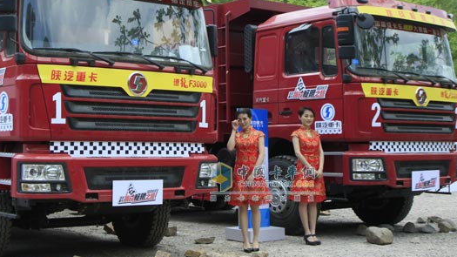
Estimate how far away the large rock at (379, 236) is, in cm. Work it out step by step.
Edge pixels: (364, 234), (393, 237)
Real size ≈ 35.6 cm
Size in the image = √((393 - 364)² + (237 - 234)²) = 29 px
Focal length ≈ 690 px
Depth = focal length · real size / size in the image = 690 · 35.6 / 29 = 847.0 cm
